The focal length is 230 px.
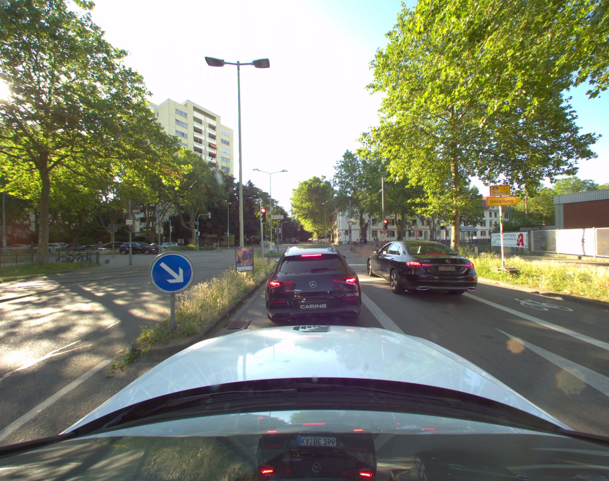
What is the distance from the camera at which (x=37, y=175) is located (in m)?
16.0

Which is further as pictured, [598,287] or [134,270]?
[134,270]

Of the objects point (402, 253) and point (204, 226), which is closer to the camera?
point (402, 253)

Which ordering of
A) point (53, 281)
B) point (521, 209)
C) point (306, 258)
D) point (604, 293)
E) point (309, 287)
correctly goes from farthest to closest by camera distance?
point (521, 209)
point (53, 281)
point (604, 293)
point (306, 258)
point (309, 287)

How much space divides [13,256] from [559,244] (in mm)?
43037

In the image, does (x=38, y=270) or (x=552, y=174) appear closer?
(x=38, y=270)

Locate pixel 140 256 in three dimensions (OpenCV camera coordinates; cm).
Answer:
(-1785, 180, 2411)

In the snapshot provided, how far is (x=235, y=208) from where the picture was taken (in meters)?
55.9

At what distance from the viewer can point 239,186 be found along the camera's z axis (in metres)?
8.43

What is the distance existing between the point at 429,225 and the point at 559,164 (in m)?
51.0

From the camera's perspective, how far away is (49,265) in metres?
13.7

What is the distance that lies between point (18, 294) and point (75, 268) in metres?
7.93

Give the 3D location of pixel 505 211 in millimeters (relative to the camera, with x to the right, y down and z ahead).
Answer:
(65251, -9042, 75623)

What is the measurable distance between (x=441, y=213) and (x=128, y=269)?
20137 millimetres

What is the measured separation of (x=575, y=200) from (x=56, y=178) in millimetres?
41085

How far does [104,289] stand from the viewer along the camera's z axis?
26.6 ft

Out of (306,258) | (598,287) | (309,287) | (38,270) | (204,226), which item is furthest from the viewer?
(204,226)

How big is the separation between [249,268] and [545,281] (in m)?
9.51

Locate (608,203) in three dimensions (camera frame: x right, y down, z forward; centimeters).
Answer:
(2369, -276, 1802)

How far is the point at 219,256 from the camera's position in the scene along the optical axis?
2235 cm

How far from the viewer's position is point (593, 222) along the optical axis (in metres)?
18.7

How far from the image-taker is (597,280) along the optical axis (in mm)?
6409

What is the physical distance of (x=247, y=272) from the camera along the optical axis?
8.20 metres
